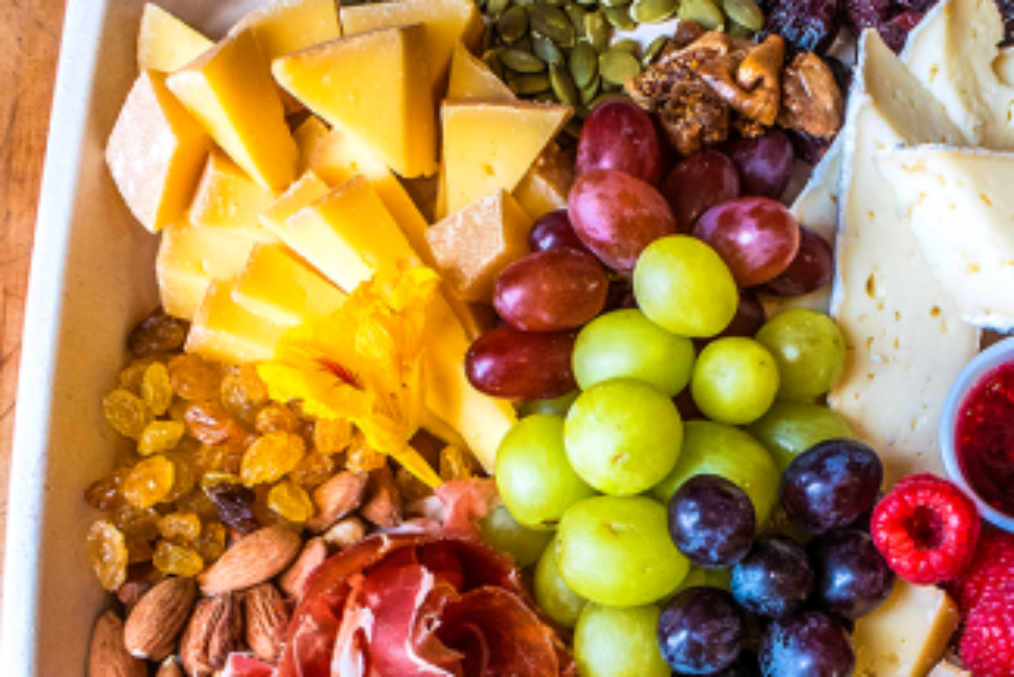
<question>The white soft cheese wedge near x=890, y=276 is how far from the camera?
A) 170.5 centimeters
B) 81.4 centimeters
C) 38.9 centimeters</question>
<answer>C) 38.9 centimeters</answer>
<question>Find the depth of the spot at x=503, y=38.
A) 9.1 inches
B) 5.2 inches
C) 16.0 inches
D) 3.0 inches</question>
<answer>C) 16.0 inches</answer>
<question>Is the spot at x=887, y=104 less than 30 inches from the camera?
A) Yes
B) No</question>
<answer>A) Yes</answer>
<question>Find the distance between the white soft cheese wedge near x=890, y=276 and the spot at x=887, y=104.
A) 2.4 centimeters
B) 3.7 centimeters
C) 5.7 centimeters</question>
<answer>B) 3.7 centimeters</answer>
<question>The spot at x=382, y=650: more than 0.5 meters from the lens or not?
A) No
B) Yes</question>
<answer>A) No</answer>
